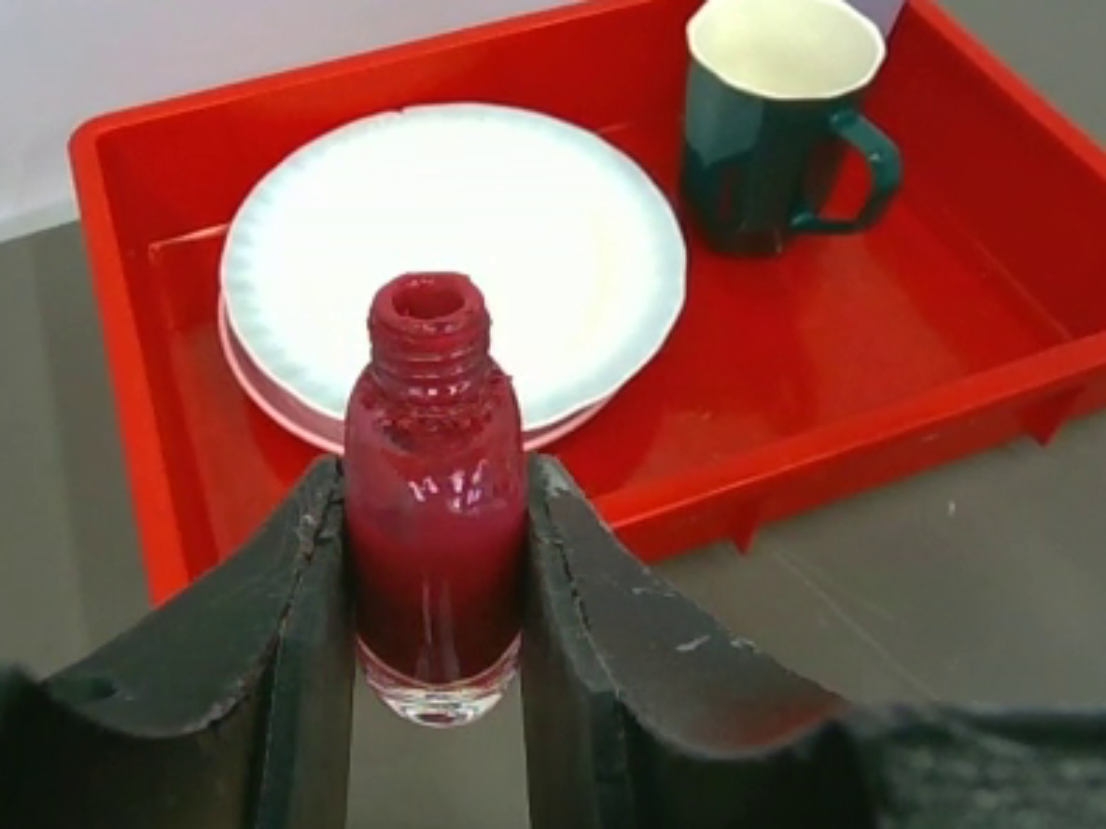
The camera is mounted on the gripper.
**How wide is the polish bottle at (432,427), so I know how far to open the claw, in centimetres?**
About 1.9 centimetres.

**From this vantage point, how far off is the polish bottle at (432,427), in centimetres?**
I'd estimate 11.0 centimetres.

